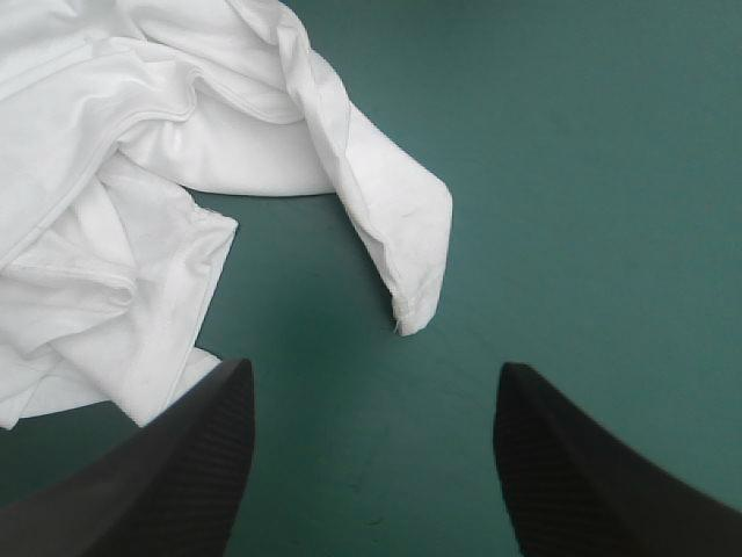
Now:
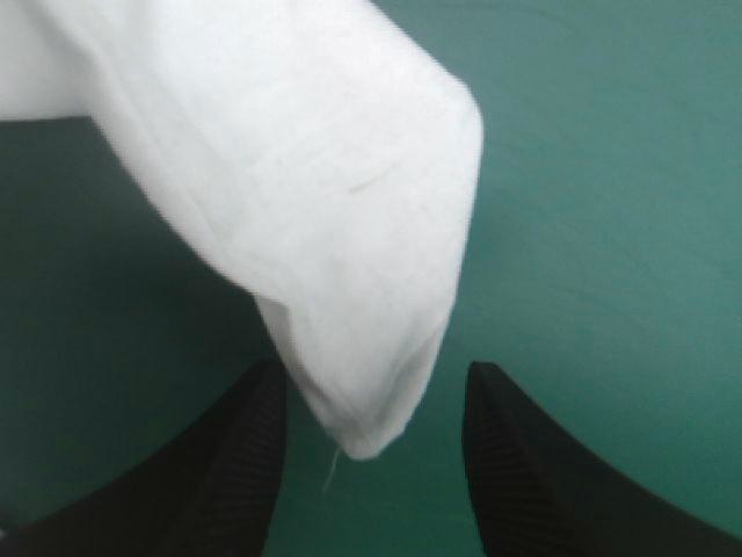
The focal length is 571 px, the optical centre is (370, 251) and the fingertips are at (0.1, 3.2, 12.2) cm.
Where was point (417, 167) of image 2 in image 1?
[427, 210]
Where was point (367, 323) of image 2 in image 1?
[410, 262]
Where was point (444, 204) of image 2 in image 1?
[439, 224]
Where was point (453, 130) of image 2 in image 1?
[441, 198]
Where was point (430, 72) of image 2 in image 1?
[430, 177]
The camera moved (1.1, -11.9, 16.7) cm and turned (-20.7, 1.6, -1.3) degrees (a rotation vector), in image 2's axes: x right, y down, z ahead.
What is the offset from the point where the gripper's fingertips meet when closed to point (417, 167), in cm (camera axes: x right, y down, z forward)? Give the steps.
Match in image 1: (427, 210)
Lens distortion: small
With the camera's turn undone = (427, 210) rotated by (20.7, -1.6, 1.3) degrees = (419, -11)
Shift in y = -11 − 167 = -178 px
Pixels from centre = -11 − 251 = -262 px
Depth = (focal length × move down − pixels from centre × move ahead) ÷ shift = (571 × (-11.9) − (-262) × 16.7) ÷ (-178) = (-6794.9 − (-4375.4)) ÷ (-178) = -2419.5 ÷ (-178) = 13.6 cm
Right of the camera = (x − centre x) × depth ÷ focal length = (417 − 370) × 13.6 ÷ 571 = 1.1 cm
Down from the camera = (y − centre y) × depth ÷ focal length = (167 − 251) × 13.6 ÷ 571 = -2.0 cm
From the fingertips = (right, down, depth) − fingertips = (1.1, -2.0, 13.6) − (0.1, 3.2, 12.2) = (1.0, -5.2, 1.4) cm
Between the fingers? no
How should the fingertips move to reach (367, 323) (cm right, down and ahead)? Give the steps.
Match in image 1: (410, 262)
Lens distortion: small
With the camera's turn undone = (410, 262) rotated by (20.7, -1.6, 1.3) degrees = (398, 49)
Shift in y = 49 − 323 = -274 px
Pixels from centre = 49 − 251 = -202 px
Depth = (focal length × move down − pixels from centre × move ahead) ÷ shift = (571 × (-11.9) − (-202) × 16.7) ÷ (-274) = (-6794.9 − (-3373.4)) ÷ (-274) = -3421.5 ÷ (-274) = 12.5 cm
Right of the camera = (x − centre x) × depth ÷ focal length = (367 − 370) × 12.5 ÷ 571 = -0.1 cm
Down from the camera = (y − centre y) × depth ÷ focal length = (323 − 251) × 12.5 ÷ 571 = 1.6 cm
From the fingertips = (right, down, depth) − fingertips = (-0.1, 1.6, 12.5) − (0.1, 3.2, 12.2) = (-0.2, -1.6, 0.3) cm
Between the fingers? maybe
